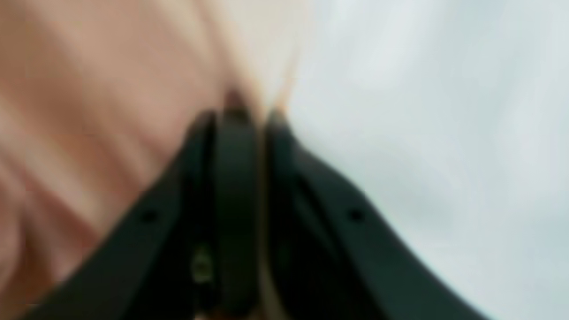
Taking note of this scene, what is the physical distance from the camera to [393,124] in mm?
144

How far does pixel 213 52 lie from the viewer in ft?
0.404

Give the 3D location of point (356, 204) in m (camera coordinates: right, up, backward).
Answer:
(0.013, -0.008, -0.088)

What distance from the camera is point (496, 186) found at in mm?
145

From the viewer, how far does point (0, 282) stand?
120 millimetres

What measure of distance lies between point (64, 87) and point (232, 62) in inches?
1.74

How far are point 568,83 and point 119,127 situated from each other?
128 mm

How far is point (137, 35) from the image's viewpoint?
12.4 centimetres

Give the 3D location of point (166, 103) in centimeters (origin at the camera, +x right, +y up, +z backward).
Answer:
(-3.1, 1.4, -12.3)

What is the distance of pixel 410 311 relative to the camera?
64mm

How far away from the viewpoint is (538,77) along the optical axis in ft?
0.482

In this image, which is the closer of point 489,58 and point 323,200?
point 323,200

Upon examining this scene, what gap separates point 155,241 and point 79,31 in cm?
7.3

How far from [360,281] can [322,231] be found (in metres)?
0.015

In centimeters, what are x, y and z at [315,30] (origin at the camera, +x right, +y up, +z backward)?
(0.9, 3.7, -13.9)

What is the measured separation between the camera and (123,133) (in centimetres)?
12.3

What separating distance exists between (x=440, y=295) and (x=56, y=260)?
95 mm

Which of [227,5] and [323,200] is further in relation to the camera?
[227,5]

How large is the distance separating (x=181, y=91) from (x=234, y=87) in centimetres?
1.4

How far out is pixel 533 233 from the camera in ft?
0.473
